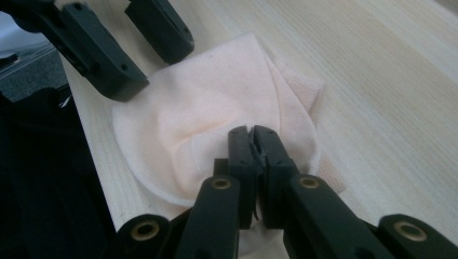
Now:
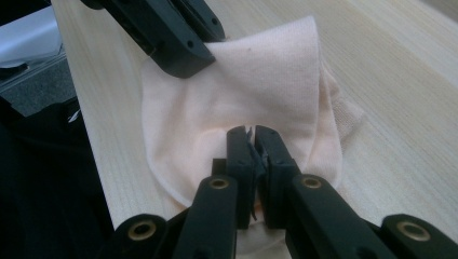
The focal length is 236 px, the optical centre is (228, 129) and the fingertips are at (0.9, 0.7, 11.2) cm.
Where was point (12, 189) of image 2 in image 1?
[7, 169]
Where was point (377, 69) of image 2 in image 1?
[352, 42]
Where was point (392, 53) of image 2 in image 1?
[367, 26]
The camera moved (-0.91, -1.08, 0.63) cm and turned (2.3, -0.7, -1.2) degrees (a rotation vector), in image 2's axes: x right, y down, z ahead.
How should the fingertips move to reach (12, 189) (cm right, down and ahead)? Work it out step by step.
Same point in image 1: (7, 169)
Lens distortion: small
Corrected for the turn = (7, 169) rotated by (-2.3, 0.7, 1.2) degrees = (10, 174)
Shift in y = 174 - 189 = -15 px
Pixels from centre = 174 - 129 = 45 px
Depth = (focal length * move down - pixels from centre * move ahead) / shift = (236 * (-1.08) - 45 * 0.63) / (-15) = (-254.88 - 28.35) / (-15) = -283.23 / (-15) = 18.9 cm
Right of the camera ~ -17.5 cm
Down from the camera ~ 4.9 cm
Offset = (right, down, depth) - fingertips = (-17.5, 4.9, 18.9) - (0.9, 0.7, 11.2) = (-18.4, 4.2, 7.7) cm
Would closing now pinch that exact spot? no
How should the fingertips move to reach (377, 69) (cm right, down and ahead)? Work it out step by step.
Same point in image 1: (352, 42)
Lens distortion: small
Corrected for the turn = (352, 42) rotated by (-2.3, 0.7, 1.2) degrees = (356, 55)
Shift in x = 356 - 377 = -21 px
Pixels from centre = 356 - 228 = 128 px
Depth = (focal length * move right - pixels from centre * move ahead) / shift = (236 * (-0.91) - 128 * 0.63) / (-21) = (-214.76 - 80.64) / (-21) = -295.4 / (-21) = 14.1 cm
Right of the camera = (x - centre x) * depth / focal length = (377 - 228) * 14.1 / 236 = 8.9 cm
Down from the camera = (y - centre y) * depth / focal length = (69 - 129) * 14.1 / 236 = -3.6 cm
Offset = (right, down, depth) - fingertips = (8.9, -3.6, 14.1) - (0.9, 0.7, 11.2) = (8.0, -4.3, 2.9) cm
Would closing now pinch that exact spot? no
